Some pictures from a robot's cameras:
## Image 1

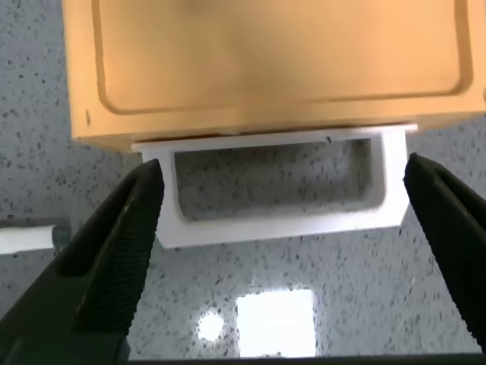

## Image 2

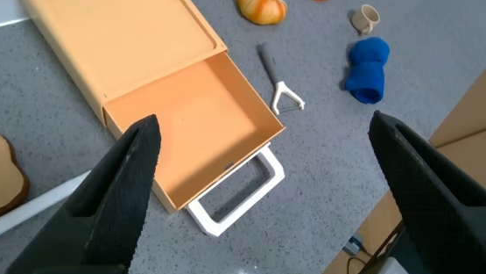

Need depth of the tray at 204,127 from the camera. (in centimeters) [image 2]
43.9

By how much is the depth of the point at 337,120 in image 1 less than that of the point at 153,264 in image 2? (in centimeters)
20.4

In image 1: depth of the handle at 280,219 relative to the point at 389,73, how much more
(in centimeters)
3.0

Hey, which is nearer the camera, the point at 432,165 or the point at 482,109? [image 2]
point at 432,165

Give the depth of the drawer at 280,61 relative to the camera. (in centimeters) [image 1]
14.7

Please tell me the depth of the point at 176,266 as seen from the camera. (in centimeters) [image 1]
21.7

